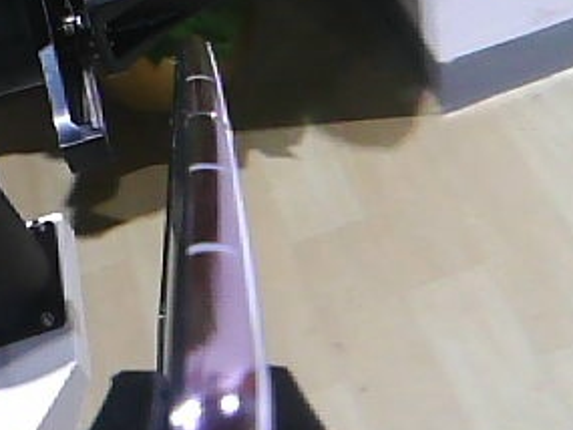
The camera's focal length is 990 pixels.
(1) camera to the surface at (272,284) distance pls
Solution: 1.47 metres
(2) The surface at (423,167) — depth?
Solution: 1.57 metres
(3) Report the depth difference of the surface at (43,187) with respect to the surface at (449,380).
Solution: 0.35 metres
(4) What depth would a depth sensor at the camera report for the phone @ (206,268)?
Solution: 0.11 metres
